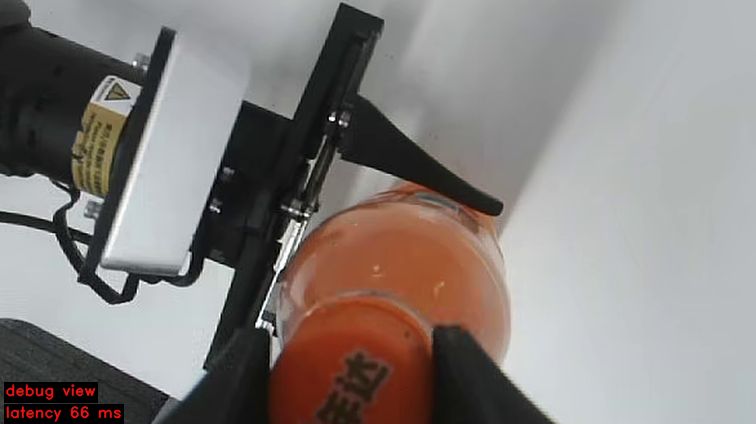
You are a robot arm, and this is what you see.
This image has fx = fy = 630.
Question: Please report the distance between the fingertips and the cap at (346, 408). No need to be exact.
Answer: 2 cm.

